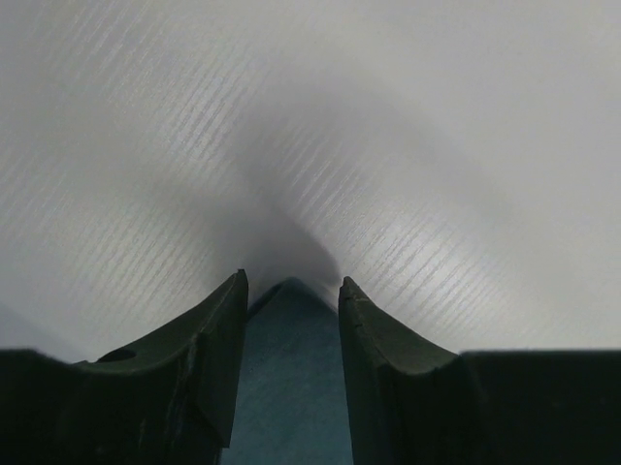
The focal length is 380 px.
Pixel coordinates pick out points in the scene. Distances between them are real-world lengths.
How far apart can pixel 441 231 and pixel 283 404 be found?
100 millimetres

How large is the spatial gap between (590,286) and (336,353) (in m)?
0.119

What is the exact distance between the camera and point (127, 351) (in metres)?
0.078

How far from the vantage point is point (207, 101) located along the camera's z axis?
13.2 cm

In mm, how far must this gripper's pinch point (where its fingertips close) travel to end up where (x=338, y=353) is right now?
37

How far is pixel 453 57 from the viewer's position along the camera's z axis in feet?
0.454

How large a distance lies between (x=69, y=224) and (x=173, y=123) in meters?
0.053

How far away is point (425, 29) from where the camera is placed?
0.135 meters

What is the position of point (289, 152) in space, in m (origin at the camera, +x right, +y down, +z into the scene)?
(-0.009, -0.031, 0.140)

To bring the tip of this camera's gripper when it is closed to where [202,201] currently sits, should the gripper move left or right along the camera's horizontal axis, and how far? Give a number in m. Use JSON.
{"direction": "left", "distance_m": 0.035}

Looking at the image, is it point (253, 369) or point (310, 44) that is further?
point (253, 369)

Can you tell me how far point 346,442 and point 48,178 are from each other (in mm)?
164

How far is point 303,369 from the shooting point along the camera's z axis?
0.532ft

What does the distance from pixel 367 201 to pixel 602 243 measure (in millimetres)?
109

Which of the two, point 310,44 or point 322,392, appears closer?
point 310,44

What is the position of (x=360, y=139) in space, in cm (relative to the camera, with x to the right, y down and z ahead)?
(1.8, -3.7, 14.2)

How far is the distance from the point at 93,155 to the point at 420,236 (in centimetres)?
12.6

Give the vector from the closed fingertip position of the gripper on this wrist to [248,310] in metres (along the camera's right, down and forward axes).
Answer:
(-0.019, 0.011, 0.003)

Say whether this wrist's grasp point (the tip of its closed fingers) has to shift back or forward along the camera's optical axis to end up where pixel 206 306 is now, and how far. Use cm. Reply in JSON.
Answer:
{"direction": "back", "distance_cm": 4.0}

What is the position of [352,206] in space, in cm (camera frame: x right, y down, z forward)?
(1.5, -1.2, 14.8)

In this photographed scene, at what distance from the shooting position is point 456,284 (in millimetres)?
162

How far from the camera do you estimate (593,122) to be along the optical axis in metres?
0.151

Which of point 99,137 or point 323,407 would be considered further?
point 323,407

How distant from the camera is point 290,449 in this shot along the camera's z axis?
0.171m

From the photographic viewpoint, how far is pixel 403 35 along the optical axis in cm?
13.4
